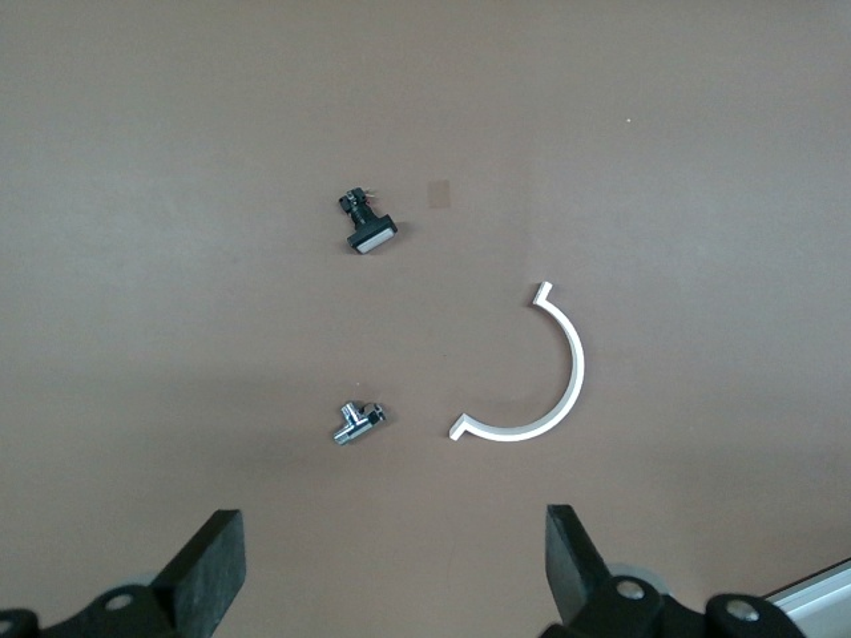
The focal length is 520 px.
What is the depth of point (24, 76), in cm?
55.9
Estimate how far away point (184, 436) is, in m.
0.58
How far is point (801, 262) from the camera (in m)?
0.54
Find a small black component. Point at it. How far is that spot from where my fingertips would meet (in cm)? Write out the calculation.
Where the fingertips would meet: pixel (397, 519), depth ≈ 16.4 cm
Small black component: pixel (374, 229), depth ≈ 52.9 cm
Ahead = object depth - fingertip depth = 52.9 - 16.4 = 36.5 cm
Right of the fingertips ≈ -4.6 cm
Down from the fingertips ≈ -16.0 cm
Straight-line distance = sqrt(ahead^2 + right^2 + down^2) = sqrt(36.5^2 + (-4.6)^2 + (-16.0)^2) = 40.1 cm
